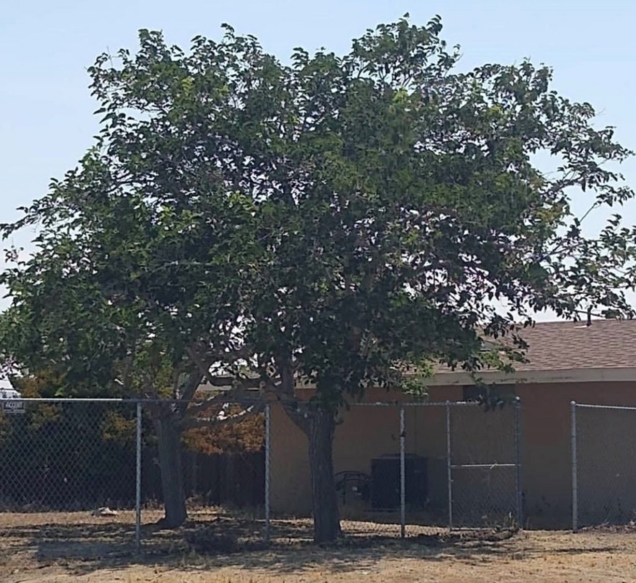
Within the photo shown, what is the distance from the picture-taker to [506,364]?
19.6 meters

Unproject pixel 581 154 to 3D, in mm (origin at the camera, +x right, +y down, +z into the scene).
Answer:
(3694, -1923, 16641)

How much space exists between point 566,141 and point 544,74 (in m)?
1.00

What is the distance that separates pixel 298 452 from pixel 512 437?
14.7 feet

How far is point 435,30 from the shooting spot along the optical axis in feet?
54.0

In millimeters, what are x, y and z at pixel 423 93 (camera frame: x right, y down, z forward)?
(1458, -2744, 16453)

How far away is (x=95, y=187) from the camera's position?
646 inches

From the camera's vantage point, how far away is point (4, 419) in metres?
23.8

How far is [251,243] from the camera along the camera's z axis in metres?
14.2

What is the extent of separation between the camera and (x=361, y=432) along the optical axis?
23.2 metres

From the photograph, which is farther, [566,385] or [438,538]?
[566,385]

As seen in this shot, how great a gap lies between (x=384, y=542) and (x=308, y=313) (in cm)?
368

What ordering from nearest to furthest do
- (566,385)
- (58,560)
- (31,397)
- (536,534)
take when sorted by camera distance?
(58,560) < (536,534) < (566,385) < (31,397)

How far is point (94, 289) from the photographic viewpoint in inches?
600

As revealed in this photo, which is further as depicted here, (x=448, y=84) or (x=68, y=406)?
(x=68, y=406)

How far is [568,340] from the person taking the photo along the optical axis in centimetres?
2242

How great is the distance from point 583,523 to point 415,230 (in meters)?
6.99

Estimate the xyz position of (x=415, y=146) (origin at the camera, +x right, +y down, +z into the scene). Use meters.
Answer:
(1.31, -1.94, 15.88)

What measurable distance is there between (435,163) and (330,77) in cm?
209

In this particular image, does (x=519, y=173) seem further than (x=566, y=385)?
No

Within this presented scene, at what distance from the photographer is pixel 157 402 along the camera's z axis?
49.2ft

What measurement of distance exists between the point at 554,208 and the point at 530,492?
22.2 feet

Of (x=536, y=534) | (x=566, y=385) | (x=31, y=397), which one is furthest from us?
(x=31, y=397)
